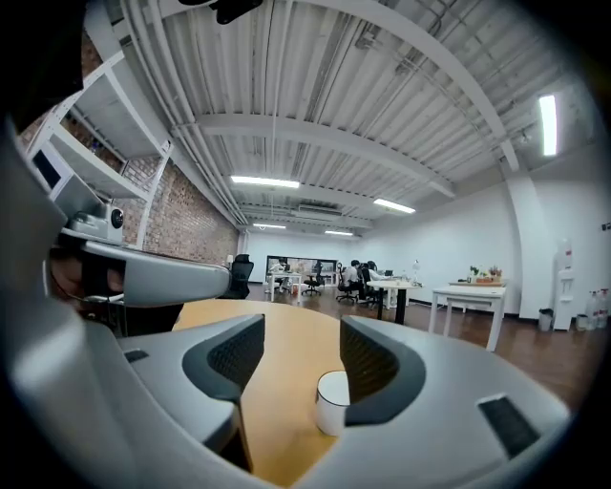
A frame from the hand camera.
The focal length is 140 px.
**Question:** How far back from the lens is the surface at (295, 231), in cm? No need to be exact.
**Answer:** 464 cm

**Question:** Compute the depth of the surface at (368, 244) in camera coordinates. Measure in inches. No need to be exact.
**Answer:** 190 in

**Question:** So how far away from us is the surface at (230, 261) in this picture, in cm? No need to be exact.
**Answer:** 299 cm

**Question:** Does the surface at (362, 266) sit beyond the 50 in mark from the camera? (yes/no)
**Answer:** Yes

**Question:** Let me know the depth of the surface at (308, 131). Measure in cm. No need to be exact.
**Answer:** 155 cm

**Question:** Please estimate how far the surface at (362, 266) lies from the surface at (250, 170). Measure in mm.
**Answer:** 3212 mm

